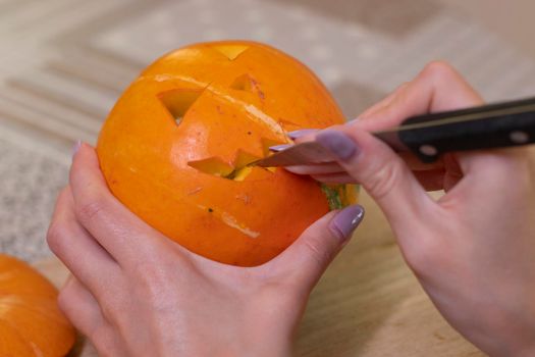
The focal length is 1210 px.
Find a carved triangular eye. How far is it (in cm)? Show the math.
Location: (178, 101)
Edge pixels: (165, 107), (202, 92)
Size in the image = √((202 - 165)² + (107 - 92)²) = 40 px
Physical size ≈ 2.4 cm
Depth = focal length · physical size / size in the image = 1210 · 2.4 / 40 = 72.6 cm
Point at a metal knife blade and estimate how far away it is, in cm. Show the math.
Location: (297, 156)
Edge pixels: (248, 165), (328, 151)
Size in the image = √((328 - 248)² + (165 - 151)²) = 81 px
Physical size ≈ 4.5 cm
Depth = focal length · physical size / size in the image = 1210 · 4.5 / 81 = 67.2 cm
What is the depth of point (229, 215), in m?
0.714
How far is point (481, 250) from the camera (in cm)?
62.3
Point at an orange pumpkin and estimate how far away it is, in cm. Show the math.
Location: (215, 149)
Edge pixels: (125, 92), (325, 212)
Size in the image = √((325 - 125)² + (212 - 92)²) = 233 px
Physical size ≈ 13.9 cm
Depth = focal length · physical size / size in the image = 1210 · 13.9 / 233 = 72.2 cm
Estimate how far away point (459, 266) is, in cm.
62.7
